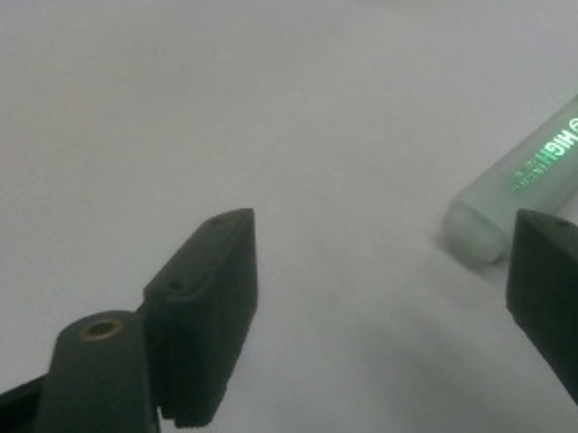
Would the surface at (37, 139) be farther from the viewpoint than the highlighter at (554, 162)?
yes
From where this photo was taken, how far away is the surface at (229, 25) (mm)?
236 mm
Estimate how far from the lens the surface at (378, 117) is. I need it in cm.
18.5 cm
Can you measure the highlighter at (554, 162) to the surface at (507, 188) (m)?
0.023 m
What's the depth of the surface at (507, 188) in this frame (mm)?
144 mm
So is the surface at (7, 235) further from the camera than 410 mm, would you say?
no
